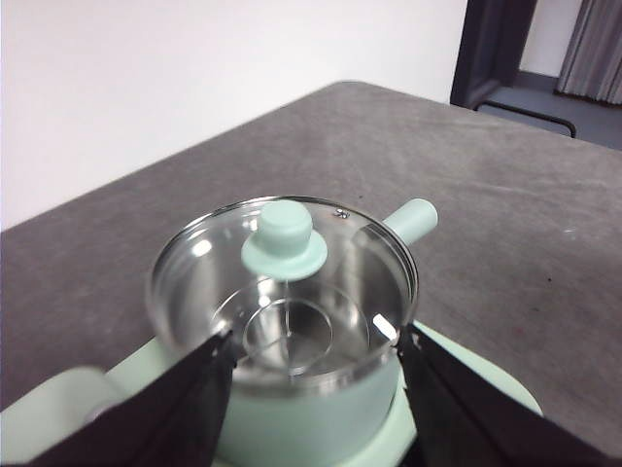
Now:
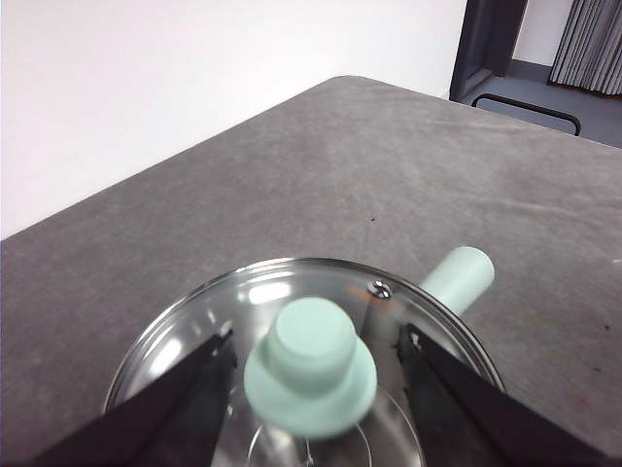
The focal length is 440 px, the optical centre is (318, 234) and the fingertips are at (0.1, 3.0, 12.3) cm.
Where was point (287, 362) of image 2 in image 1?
[267, 232]
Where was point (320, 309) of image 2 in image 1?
[290, 205]
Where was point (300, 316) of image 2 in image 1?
[277, 208]
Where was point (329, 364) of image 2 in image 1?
[294, 234]
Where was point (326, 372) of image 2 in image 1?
[291, 236]
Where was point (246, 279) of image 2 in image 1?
[249, 211]
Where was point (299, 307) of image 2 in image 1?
[277, 203]
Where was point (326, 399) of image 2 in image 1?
[293, 259]
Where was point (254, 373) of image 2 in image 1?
[248, 249]
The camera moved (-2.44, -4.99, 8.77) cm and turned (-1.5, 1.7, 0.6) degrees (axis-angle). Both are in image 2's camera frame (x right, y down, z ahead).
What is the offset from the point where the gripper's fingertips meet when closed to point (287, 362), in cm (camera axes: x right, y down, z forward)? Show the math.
Match in image 1: (267, 232)
Lens distortion: small
With the camera's turn undone = (267, 232) rotated by (1.5, -1.7, -0.6) degrees = (254, 221)
Parallax in y = 221 − 362 = -141 px
Pixels from centre = 221 − 234 = -13 px
Depth = (focal length × move down − pixels from centre × move ahead) ÷ parallax = (440 × (-4.99) − (-13) × 8.77) ÷ (-141) = (-2195.6 − (-114.01)) ÷ (-141) = -2081.59 ÷ (-141) = 14.8 cm
Right of the camera = (x − centre x) × depth ÷ focal length = (287 − 318) × 14.8 ÷ 440 = -1.0 cm
Down from the camera = (y − centre y) × depth ÷ focal length = (362 − 234) × 14.8 ÷ 440 = 4.3 cm
Offset = (right, down, depth) − fingertips = (-1.0, 4.3, 14.8) − (0.1, 3.0, 12.3) = (-1.1, 1.3, 2.5) cm
Between the fingers? no
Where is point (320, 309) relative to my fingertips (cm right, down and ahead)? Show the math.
Match in image 1: (290, 205)
Lens distortion: small
With the camera's turn undone = (290, 205) rotated by (1.5, -1.7, -0.6) degrees = (276, 194)
Parallax in y = 194 − 309 = -115 px
Pixels from centre = 194 − 234 = -40 px
Depth = (focal length × move down − pixels from centre × move ahead) ÷ parallax = (440 × (-4.99) − (-40) × 8.77) ÷ (-115) = (-2195.6 − (-350.8)) ÷ (-115) = -1844.8 ÷ (-115) = 16.0 cm
Right of the camera = (x − centre x) × depth ÷ focal length = (320 − 318) × 16.0 ÷ 440 = 0.1 cm
Down from the camera = (y − centre y) × depth ÷ focal length = (309 − 234) × 16.0 ÷ 440 = 2.7 cm
Offset = (right, down, depth) − fingertips = (0.1, 2.7, 16.0) − (0.1, 3.0, 12.3) = (0.0, -0.3, 3.7) cm
Between the fingers? no
